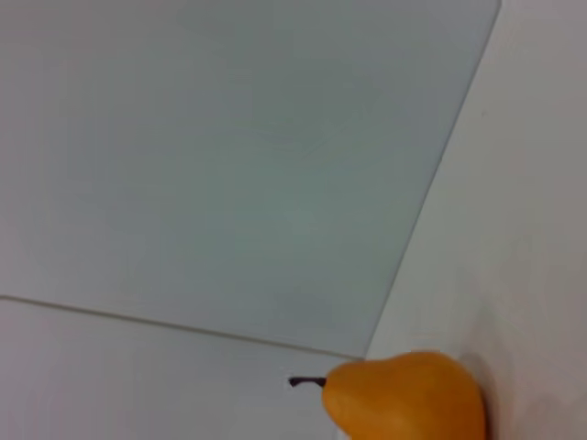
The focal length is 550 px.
Input: how much further is pixel (256, 301) than the pear near (404, 396) from the cam
(Unit: inches) Reply in plain English.
Output: Just about 8 in.
Input: the depth at pixel (437, 300)? (Unit: inches) Reply in plain English.
Output: Somewhere near 15 in.
Input: Please verify whether the lens is less than 40 in from pixel (333, 272). Answer yes or no.
Output: yes
Input: Please tell me the depth of pixel (159, 243) as seen from the camera. (Unit: inches) Reply in plain English.
Output: It's roughly 18 in from the lens.
Input: Which one's further back, pixel (310, 36) or pixel (533, 132)? Reply in plain English.
Output: That would be pixel (310, 36).
